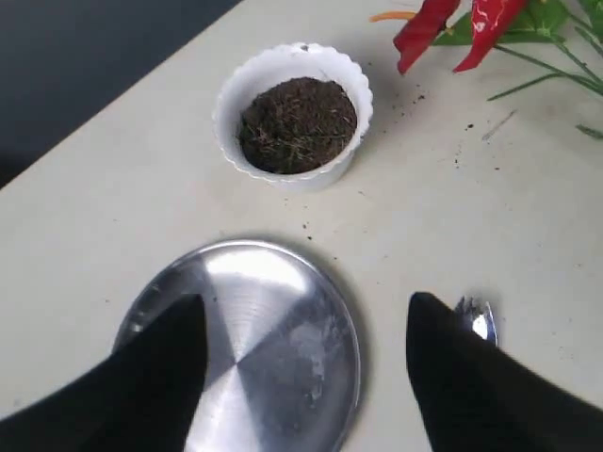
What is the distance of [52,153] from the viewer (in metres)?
0.48

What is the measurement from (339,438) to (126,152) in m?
0.33

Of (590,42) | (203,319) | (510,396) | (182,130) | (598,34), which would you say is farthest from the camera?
(182,130)

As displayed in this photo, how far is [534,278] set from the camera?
1.176ft

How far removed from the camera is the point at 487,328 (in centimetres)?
34.5

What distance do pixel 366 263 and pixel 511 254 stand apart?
0.368 ft

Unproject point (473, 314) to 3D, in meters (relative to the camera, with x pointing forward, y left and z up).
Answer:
(0.350, -0.130, -0.083)

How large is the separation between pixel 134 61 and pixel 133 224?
0.50 meters

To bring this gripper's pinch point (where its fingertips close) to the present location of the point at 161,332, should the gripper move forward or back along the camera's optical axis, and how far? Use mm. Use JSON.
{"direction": "back", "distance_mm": 26}

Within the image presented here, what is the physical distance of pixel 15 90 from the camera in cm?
75.2

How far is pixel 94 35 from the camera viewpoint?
75.4 cm

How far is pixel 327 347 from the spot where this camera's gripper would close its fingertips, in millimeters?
254

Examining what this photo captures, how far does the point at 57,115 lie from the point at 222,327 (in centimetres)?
63.4

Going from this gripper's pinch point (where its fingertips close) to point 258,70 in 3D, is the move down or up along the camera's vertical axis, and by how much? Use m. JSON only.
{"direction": "up", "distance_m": 0.145}

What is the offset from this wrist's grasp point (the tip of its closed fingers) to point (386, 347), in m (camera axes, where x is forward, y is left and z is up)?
(0.241, -0.065, -0.078)

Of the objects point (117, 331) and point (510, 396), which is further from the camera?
point (117, 331)

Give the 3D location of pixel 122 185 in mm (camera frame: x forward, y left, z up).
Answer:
(455, 173, 19)

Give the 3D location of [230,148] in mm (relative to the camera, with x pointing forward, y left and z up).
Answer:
(358, 54, 44)

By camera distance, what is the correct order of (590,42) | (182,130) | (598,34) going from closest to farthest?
1. (598,34)
2. (590,42)
3. (182,130)

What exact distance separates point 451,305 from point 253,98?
23.4 cm

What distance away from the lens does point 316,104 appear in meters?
0.38

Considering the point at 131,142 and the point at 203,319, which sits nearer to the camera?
the point at 203,319

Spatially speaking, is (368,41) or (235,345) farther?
(368,41)

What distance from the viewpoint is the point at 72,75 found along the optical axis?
788 mm

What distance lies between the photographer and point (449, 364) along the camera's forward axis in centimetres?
8.9

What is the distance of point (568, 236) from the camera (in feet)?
1.20
